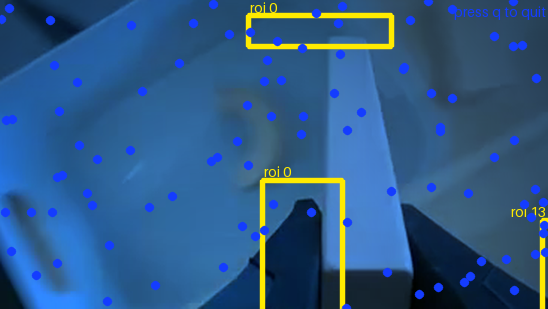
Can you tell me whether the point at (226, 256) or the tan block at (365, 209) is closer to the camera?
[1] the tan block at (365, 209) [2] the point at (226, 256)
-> 1
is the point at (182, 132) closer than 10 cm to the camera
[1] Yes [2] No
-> 2
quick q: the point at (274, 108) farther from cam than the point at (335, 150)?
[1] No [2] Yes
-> 2
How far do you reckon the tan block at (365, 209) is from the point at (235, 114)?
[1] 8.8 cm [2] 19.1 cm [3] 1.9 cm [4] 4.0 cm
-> 2
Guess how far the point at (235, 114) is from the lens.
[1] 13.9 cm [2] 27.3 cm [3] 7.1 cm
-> 2
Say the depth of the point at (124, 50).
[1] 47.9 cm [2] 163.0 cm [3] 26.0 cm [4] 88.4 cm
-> 3
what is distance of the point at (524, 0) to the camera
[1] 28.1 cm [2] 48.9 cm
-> 1
